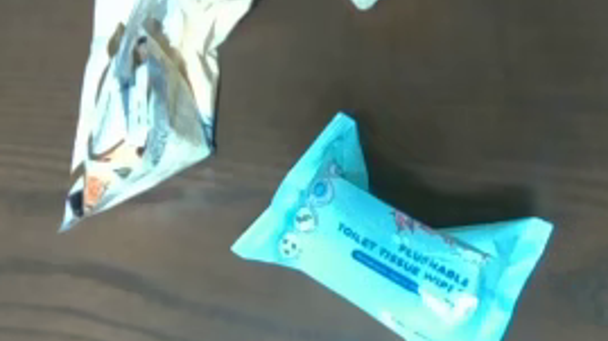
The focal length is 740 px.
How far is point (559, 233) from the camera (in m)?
0.343
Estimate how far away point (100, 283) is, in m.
0.408
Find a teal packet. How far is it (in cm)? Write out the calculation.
Pixel: (428, 278)
Opposite edges: (279, 188), (512, 314)
Span in pixels = √((512 − 279)² + (314 − 188)²) = 265 px
True span ≈ 11.8 cm
Distance = focal length × true span / span in pixels = 740 × 11.8 / 265 = 33.0 cm
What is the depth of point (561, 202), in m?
0.345
